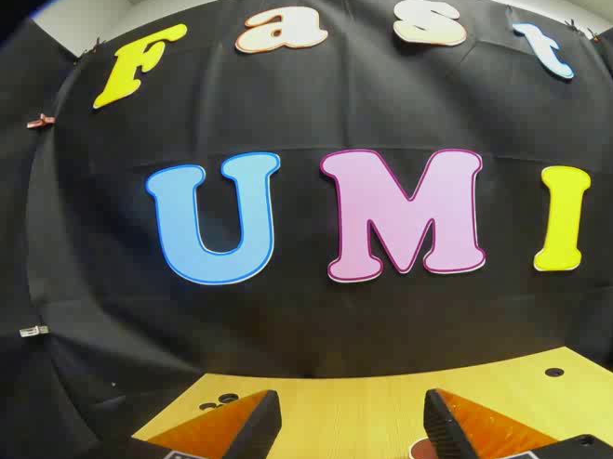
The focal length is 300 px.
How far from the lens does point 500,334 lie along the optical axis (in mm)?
573

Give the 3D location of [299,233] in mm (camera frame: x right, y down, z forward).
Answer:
(-14, 10, 641)

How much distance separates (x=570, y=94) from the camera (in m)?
0.476

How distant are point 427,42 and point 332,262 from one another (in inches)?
26.47

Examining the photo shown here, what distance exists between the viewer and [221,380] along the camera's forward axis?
0.703 m

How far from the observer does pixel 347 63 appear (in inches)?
23.58

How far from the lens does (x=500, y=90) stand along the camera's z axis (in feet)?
1.768

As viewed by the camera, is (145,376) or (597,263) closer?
(597,263)

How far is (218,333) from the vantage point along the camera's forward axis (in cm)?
69.6

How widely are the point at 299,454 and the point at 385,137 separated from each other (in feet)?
2.425

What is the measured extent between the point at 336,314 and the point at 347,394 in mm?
226

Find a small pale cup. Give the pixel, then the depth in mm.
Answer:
(419, 458), 265 mm

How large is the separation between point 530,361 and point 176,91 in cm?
124.8

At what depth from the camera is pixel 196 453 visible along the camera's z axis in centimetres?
7.1

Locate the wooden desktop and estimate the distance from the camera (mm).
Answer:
(328, 441), 419 mm

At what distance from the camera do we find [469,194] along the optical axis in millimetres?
576

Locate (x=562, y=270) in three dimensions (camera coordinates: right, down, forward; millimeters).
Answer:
(632, 98, 534)
